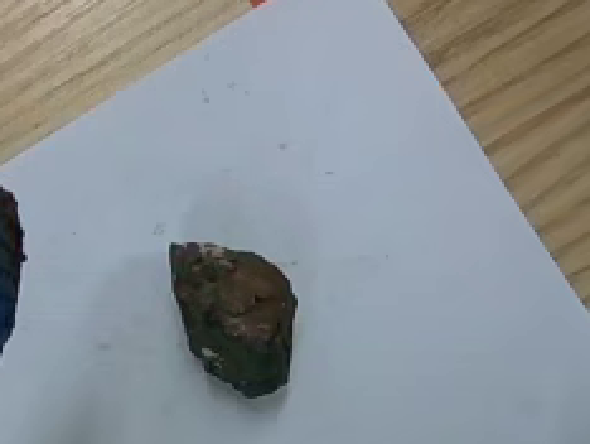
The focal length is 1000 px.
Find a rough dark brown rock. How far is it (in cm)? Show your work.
Position in the image: (235, 298)
Opposite edges: (233, 251), (233, 387)
Size in the image = 387 - 251 = 136 px
Actual size ≈ 2.3 cm
Depth = focal length × actual size / size in the image = 1000 × 2.3 / 136 = 16.9 cm
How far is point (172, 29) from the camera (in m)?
0.182
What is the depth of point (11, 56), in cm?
17.8
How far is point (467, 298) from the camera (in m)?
0.184
